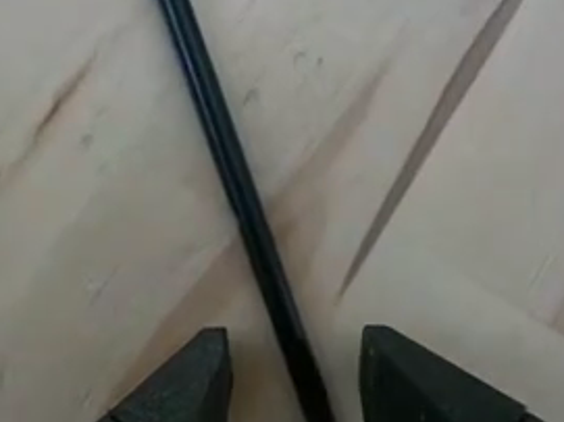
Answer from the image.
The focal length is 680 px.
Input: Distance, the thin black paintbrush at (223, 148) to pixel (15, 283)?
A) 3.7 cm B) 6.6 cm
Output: A)
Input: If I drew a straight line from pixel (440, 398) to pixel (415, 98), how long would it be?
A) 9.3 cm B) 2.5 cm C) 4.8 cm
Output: C)
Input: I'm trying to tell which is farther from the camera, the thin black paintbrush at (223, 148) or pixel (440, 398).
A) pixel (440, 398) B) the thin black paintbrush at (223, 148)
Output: B)
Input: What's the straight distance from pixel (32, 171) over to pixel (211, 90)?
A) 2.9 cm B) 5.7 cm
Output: A)
